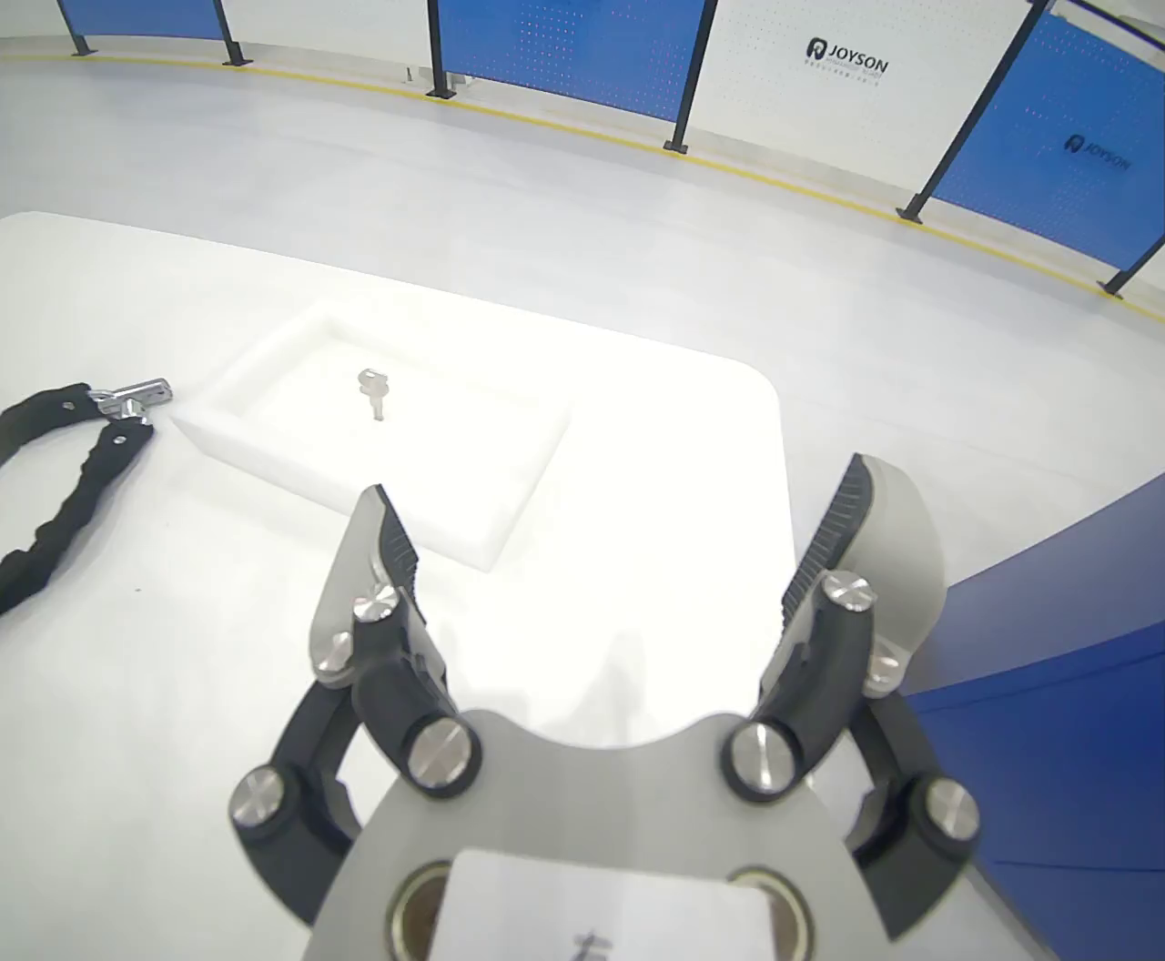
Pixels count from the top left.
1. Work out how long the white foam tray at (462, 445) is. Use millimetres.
257 mm.
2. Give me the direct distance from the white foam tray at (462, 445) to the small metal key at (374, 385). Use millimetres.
86 mm.
